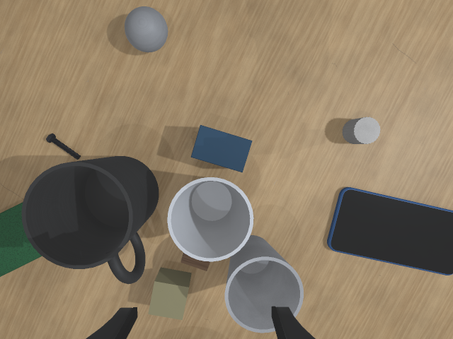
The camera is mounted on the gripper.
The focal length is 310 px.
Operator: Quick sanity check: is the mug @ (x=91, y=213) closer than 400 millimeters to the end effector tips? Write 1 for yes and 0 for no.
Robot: 1
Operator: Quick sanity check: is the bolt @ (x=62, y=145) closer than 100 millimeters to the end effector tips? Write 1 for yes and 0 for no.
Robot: 0
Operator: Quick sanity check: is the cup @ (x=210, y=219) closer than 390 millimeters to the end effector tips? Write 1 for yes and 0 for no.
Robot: 1
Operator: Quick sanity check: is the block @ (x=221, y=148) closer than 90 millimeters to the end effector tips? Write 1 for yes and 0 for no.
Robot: 0
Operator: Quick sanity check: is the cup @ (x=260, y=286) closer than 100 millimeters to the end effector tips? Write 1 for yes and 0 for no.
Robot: 0
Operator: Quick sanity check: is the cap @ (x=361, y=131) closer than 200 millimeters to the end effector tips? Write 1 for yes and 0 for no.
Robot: 0
